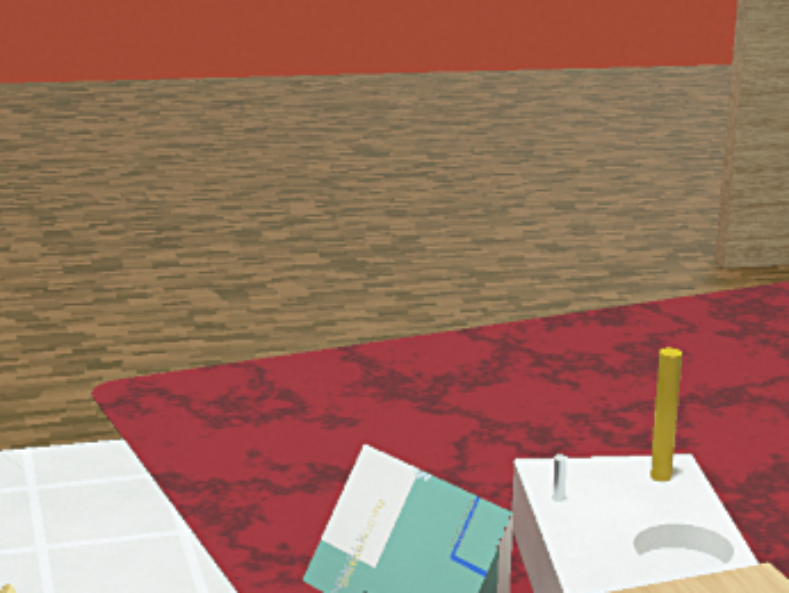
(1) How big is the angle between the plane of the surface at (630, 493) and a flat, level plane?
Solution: 0 degrees
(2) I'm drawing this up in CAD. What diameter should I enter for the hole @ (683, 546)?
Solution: 1.5 inches
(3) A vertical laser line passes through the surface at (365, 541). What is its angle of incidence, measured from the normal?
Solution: 57 degrees
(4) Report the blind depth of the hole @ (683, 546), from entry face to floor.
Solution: 0.4 inches
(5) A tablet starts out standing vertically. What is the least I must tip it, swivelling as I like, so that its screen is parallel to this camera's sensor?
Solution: 20 degrees
